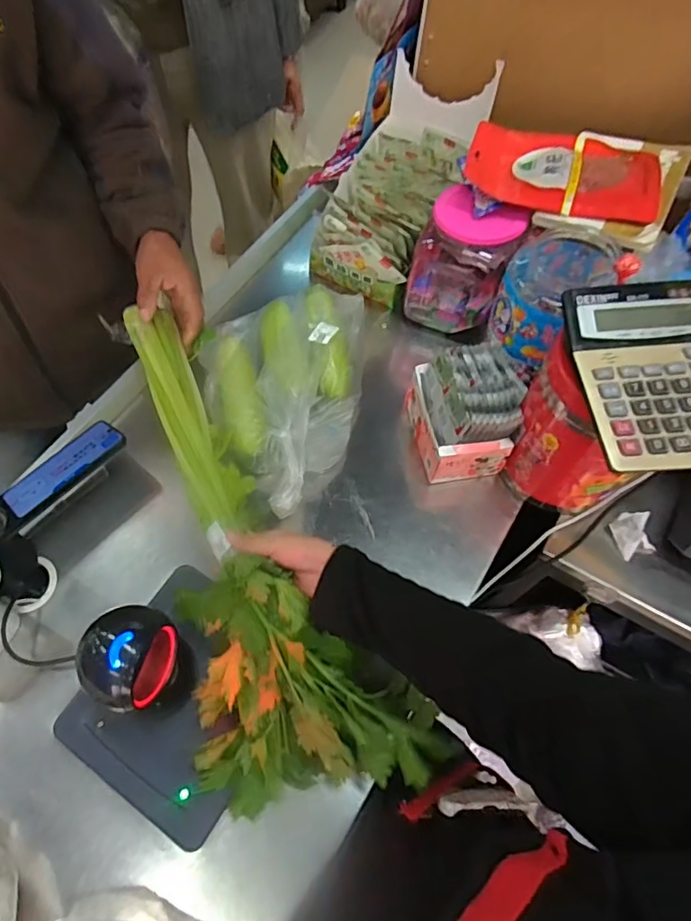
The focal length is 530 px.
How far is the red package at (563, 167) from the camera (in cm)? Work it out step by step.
Endpoints: (465, 161), (662, 189)
Physical span ~ 25.3 cm
Span in pixels = sqrt((662 - 465)**2 + (189 - 161)**2) = 199 px
Distance from the camera = focal length * physical span / span in pixels = 530 * 25.3 / 199 = 67.4 cm
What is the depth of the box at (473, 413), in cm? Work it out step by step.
Endpoints: (463, 345), (463, 479)
Physical span ~ 16.9 cm
Span in pixels = 479 - 345 = 134 px
Distance from the camera = focal length * physical span / span in pixels = 530 * 16.9 / 134 = 66.8 cm
